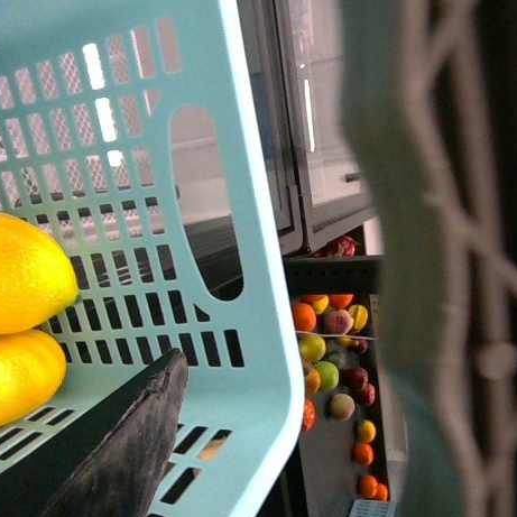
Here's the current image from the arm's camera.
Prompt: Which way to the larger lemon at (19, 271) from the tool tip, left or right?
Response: left

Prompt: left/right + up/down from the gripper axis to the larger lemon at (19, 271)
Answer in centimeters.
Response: left: 16.7 cm, down: 4.5 cm

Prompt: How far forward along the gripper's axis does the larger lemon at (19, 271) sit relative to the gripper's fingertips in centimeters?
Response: 12.4 cm

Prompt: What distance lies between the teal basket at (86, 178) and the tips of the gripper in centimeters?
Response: 22.0 cm

